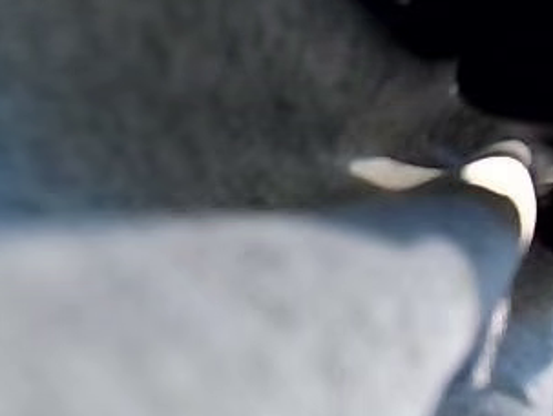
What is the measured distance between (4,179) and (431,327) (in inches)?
1.83

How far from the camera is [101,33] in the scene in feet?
0.198

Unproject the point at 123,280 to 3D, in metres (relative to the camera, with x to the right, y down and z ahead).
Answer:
(-0.013, 0.006, 0.049)

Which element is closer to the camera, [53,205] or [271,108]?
[53,205]

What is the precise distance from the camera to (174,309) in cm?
5.6

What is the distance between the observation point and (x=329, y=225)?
0.072 metres

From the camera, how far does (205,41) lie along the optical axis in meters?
0.076

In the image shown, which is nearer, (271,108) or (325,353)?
(325,353)

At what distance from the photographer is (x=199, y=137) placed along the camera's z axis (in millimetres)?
74

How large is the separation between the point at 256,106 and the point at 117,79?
22mm

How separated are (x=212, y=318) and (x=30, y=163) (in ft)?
0.069

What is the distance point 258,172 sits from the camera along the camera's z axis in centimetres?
7.9

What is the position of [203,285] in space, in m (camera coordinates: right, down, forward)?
(-0.007, 0.008, 0.057)

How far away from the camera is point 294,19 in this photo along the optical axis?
0.077 m

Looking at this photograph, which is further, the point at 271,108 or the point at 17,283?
the point at 271,108

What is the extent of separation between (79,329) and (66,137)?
21 mm

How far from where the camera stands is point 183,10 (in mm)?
69

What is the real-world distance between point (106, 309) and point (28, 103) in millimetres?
22

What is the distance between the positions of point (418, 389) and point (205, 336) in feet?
0.094

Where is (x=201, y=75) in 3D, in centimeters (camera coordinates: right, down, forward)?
(-0.9, -1.6, 7.8)

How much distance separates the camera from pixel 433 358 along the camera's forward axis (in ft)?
0.217
